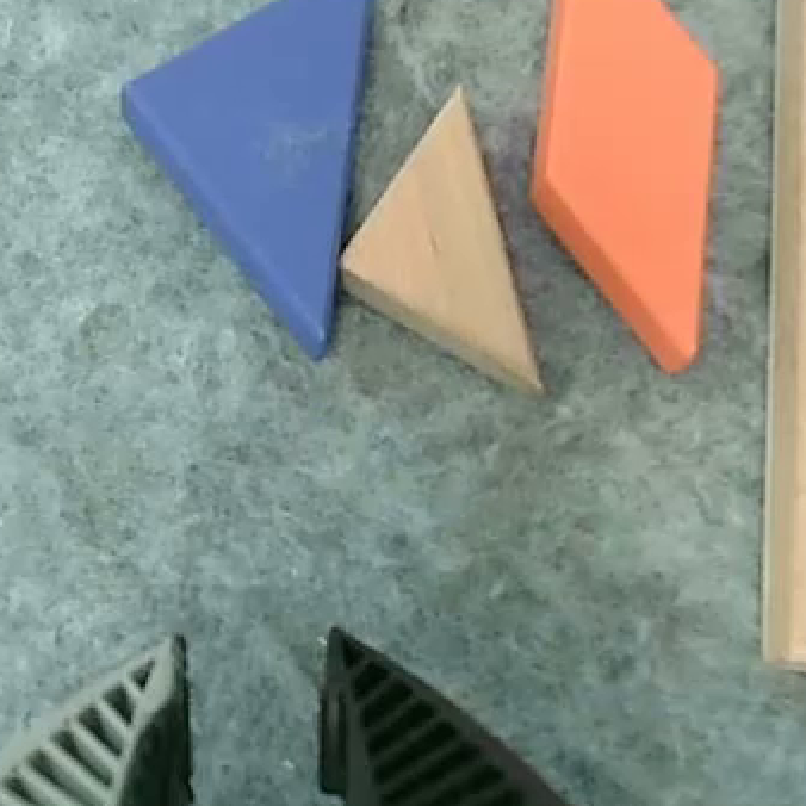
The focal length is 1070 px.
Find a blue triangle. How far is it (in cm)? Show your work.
Position in the image: (273, 120)
Edges: (134, 135), (351, 162)
Size in the image = √((351 − 134)² + (162 − 135)²) = 219 px
True size ≈ 3.2 cm
Depth = focal length × true size / size in the image = 1070 × 3.2 / 219 = 15.6 cm
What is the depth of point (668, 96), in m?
0.159
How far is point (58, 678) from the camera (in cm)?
15.0
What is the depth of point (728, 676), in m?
0.152
